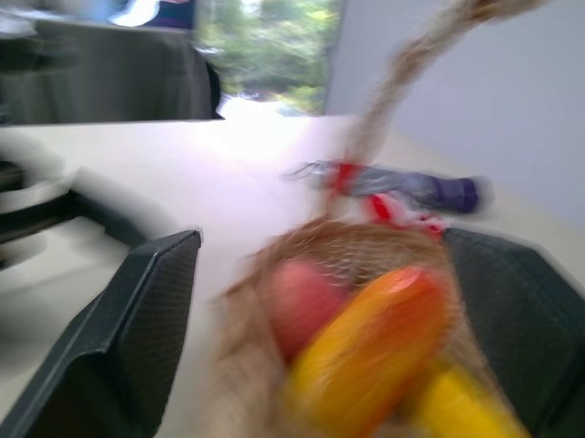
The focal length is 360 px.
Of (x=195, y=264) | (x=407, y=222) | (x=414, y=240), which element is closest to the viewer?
(x=195, y=264)

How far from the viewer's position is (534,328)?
6.5 cm

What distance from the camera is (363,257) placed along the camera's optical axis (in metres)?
0.279

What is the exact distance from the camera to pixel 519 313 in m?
0.069

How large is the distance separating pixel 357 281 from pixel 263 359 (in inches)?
5.11

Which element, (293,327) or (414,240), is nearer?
(293,327)

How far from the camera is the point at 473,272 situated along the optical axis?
8.6 cm

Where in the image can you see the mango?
(375, 338)

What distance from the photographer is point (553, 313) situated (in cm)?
6.1

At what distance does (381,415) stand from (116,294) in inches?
6.12

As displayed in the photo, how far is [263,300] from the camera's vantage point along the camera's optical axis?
193mm

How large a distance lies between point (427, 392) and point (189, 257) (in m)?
0.160

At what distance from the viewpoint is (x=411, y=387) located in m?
0.190

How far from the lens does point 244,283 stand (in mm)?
203

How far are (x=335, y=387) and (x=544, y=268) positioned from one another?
0.383 ft

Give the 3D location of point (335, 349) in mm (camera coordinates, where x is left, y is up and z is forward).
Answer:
(-22, -62, 170)

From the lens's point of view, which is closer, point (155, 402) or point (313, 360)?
point (155, 402)

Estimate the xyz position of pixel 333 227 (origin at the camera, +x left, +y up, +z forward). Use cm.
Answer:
(-3.3, -0.6, 26.0)
